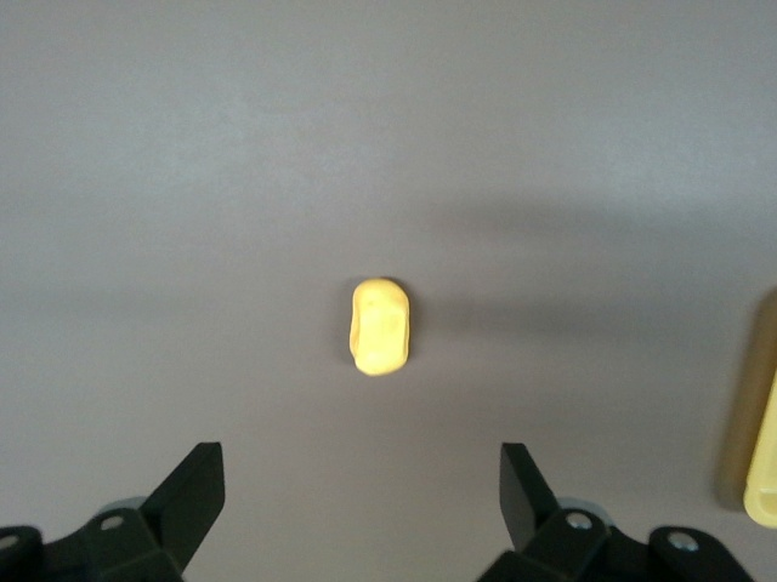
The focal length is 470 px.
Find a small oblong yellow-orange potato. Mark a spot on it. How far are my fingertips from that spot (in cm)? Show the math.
Where the fingertips would meet: pixel (362, 473), depth ≈ 16.4 cm
Small oblong yellow-orange potato: pixel (381, 303), depth ≈ 41.8 cm
Ahead = object depth - fingertip depth = 41.8 - 16.4 = 25.4 cm
Right of the fingertips ≈ 0.1 cm
Down from the fingertips ≈ -5.6 cm
Straight-line distance = sqrt(ahead^2 + right^2 + down^2) = sqrt(25.4^2 + 0.1^2 + (-5.6)^2) = 26.0 cm
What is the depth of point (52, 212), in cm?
45.0
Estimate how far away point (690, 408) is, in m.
0.482
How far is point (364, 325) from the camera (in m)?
0.421
